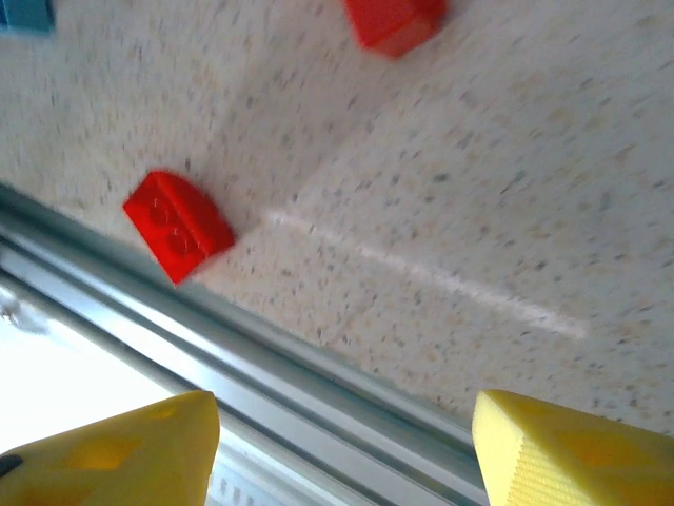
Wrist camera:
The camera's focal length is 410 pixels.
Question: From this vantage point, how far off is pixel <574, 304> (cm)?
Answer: 14.8 centimeters.

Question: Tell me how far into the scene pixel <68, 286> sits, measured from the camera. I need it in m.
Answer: 0.282 meters.

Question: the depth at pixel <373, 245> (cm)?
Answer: 17.5 centimeters.

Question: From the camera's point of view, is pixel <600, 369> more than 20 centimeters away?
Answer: No.

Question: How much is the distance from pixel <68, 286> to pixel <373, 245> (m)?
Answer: 0.229 meters.

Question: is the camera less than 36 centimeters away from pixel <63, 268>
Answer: Yes.

